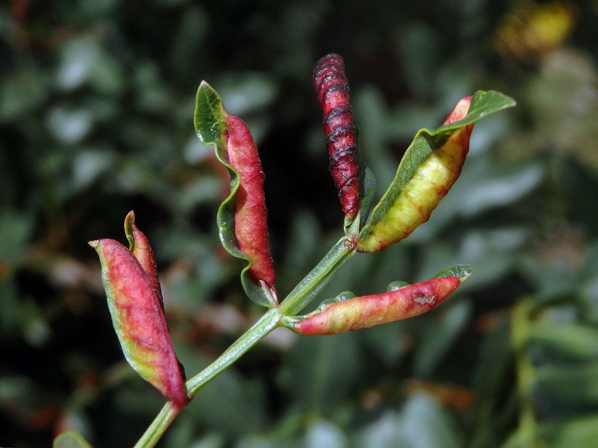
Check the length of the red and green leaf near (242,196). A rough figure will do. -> 3 cm
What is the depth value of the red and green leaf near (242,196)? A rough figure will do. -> 12 cm
